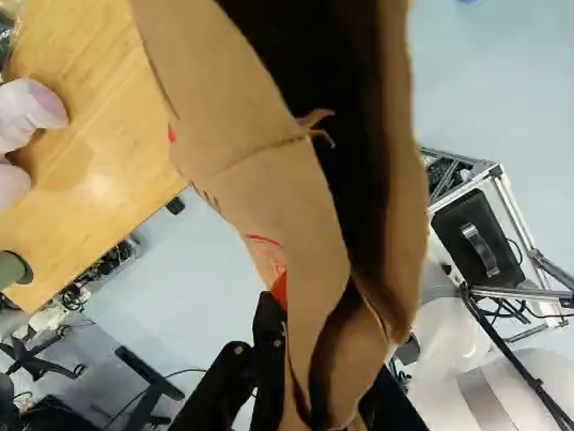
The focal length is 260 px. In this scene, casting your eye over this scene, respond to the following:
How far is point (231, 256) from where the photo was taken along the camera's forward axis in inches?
53.25

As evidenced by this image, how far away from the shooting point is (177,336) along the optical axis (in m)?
1.598

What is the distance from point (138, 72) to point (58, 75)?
14.2 centimetres

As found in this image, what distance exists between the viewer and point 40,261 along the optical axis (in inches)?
23.07

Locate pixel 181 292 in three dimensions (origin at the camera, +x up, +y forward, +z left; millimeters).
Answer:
(-451, 1474, 613)

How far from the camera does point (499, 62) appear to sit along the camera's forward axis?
93.9 cm

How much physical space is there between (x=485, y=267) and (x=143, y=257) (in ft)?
5.011

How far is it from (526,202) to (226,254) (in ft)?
4.687

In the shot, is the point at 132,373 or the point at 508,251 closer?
the point at 508,251

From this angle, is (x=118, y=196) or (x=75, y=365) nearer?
(x=118, y=196)

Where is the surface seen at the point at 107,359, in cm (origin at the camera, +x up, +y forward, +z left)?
(-102.7, 175.6, 127.5)

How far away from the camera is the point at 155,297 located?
1511mm

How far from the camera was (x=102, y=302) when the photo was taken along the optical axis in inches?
61.95

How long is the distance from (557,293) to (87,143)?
3.161ft

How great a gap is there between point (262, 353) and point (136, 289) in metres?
1.681

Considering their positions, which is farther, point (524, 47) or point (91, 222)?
point (524, 47)

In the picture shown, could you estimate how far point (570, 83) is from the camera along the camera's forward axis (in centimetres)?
92.2

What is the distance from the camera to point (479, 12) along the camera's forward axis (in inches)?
35.51

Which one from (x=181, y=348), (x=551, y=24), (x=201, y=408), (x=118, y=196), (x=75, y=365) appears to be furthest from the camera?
(x=75, y=365)

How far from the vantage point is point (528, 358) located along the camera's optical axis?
286 millimetres

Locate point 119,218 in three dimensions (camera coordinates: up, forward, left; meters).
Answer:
(-0.008, 0.520, 0.332)

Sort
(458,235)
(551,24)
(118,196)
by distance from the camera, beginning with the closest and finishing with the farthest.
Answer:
1. (118,196)
2. (458,235)
3. (551,24)

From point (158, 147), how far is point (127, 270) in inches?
50.54
